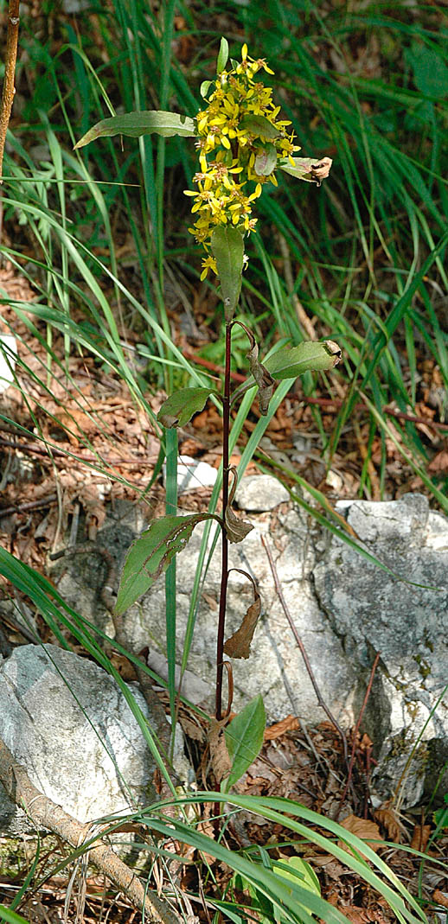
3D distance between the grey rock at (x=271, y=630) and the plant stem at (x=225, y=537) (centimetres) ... 18.3
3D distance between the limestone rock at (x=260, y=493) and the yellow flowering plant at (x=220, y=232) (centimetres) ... 29.3
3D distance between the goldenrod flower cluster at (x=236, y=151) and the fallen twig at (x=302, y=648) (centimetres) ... 34.0
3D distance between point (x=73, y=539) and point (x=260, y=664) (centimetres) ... 15.9
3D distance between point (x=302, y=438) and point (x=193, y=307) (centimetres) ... 16.8
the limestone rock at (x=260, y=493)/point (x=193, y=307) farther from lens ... point (x=193, y=307)
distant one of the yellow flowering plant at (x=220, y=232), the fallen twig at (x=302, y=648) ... fallen twig
